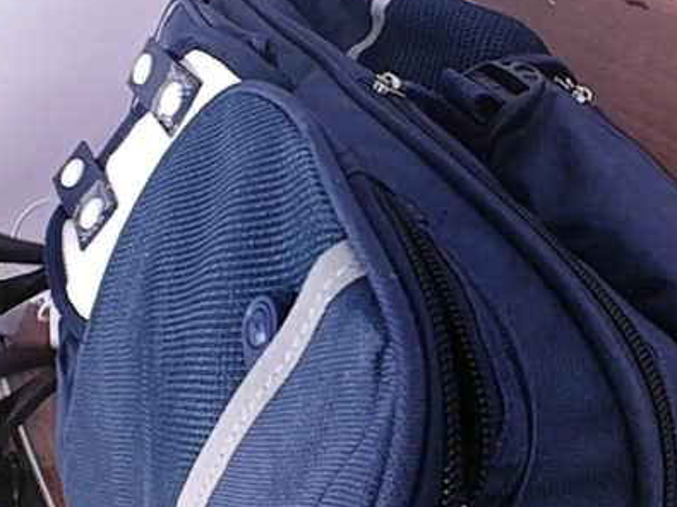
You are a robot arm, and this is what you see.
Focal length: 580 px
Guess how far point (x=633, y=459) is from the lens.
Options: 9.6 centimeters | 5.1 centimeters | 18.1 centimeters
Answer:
9.6 centimeters
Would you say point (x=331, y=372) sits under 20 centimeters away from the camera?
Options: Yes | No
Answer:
Yes
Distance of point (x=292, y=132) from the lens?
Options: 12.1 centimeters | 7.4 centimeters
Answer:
12.1 centimeters
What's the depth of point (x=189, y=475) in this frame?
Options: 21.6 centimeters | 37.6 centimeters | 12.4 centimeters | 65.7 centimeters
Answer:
12.4 centimeters
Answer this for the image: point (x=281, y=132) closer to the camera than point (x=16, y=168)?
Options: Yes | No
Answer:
Yes
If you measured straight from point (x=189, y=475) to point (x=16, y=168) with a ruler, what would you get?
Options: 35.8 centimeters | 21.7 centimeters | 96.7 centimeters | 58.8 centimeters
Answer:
58.8 centimeters
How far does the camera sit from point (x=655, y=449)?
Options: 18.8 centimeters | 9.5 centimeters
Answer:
9.5 centimeters
